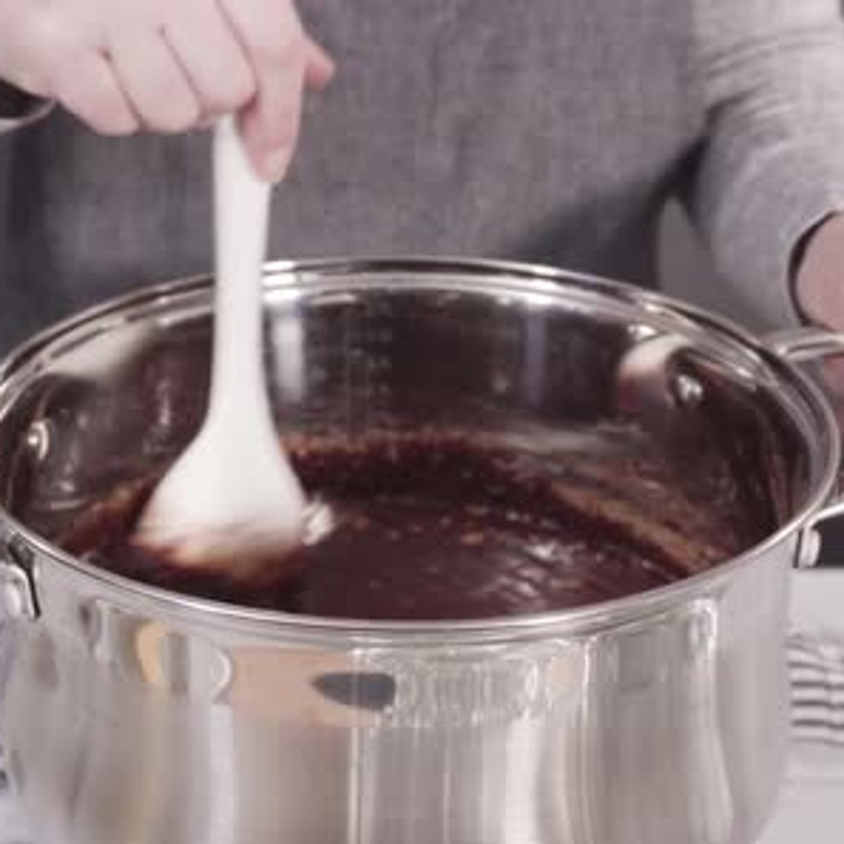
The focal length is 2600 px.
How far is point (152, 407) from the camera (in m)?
0.97
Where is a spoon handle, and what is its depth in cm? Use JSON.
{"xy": [237, 279], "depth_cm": 91.4}
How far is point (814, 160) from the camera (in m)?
1.12
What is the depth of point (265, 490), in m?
0.95
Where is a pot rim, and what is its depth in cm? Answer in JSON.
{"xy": [402, 632], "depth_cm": 71.8}
